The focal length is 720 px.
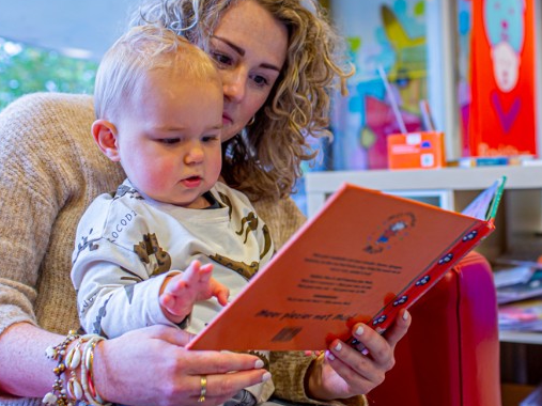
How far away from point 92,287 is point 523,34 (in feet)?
12.1

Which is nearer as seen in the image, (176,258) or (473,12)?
(176,258)

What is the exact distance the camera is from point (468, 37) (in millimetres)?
3590

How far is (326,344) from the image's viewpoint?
96 cm

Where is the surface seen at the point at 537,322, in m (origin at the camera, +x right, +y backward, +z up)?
(0.74, -1.98, -0.33)

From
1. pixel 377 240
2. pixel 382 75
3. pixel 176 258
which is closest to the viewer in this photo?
pixel 377 240

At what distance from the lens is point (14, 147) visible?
1.03m

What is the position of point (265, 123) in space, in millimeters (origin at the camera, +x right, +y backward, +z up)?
(-10, -1359, 151)

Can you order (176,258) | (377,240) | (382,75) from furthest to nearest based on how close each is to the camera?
1. (382,75)
2. (176,258)
3. (377,240)

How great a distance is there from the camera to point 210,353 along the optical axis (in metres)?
0.79

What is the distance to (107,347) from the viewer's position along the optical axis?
0.83 m

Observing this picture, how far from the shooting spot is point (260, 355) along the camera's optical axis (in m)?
1.08

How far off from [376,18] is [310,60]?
260cm

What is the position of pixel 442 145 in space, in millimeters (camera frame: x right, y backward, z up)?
(497, -2065, 166)

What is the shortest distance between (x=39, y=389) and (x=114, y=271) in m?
0.17

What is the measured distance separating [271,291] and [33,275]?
453mm

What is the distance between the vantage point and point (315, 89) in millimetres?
1342

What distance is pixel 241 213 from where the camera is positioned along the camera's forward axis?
1.13 meters

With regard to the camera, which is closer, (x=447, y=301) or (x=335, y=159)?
(x=447, y=301)

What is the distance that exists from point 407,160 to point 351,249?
142 centimetres

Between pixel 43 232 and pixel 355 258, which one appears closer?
pixel 355 258

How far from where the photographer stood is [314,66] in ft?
4.36

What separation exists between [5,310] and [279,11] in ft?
2.16
